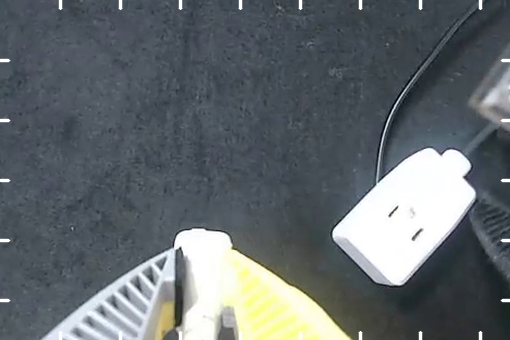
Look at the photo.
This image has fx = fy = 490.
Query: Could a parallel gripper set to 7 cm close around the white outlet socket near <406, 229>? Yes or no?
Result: yes
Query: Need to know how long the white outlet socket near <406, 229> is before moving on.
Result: 6.1 cm
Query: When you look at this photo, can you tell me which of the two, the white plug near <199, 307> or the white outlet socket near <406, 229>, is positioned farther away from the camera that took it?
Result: the white outlet socket
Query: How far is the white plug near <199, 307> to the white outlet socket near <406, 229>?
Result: 9.6 cm
